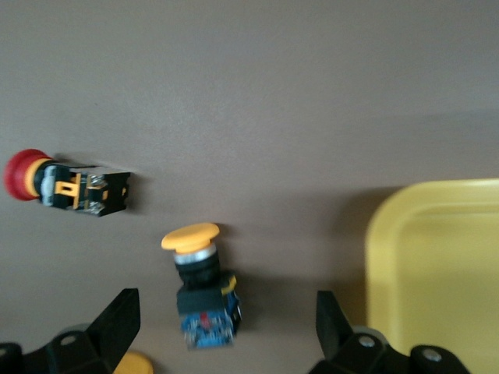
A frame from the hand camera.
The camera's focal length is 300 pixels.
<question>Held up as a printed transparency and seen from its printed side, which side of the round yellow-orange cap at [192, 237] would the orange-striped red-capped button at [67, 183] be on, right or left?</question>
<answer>left</answer>
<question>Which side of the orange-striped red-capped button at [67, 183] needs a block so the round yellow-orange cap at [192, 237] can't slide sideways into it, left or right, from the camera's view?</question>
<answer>right</answer>
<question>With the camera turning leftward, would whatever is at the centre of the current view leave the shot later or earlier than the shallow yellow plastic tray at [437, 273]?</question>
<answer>later</answer>
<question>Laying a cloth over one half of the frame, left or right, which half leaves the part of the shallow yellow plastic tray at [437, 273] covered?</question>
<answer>right</answer>
